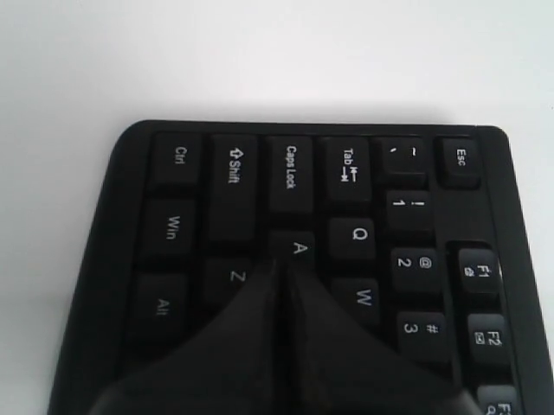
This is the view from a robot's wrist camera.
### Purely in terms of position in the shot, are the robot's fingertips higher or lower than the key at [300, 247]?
In the shot, the robot's fingertips appear lower than the key at [300, 247].

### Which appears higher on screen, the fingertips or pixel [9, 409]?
In the photo, the fingertips appear higher than pixel [9, 409].

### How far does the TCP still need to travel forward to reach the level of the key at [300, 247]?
That'd be 16 millimeters.

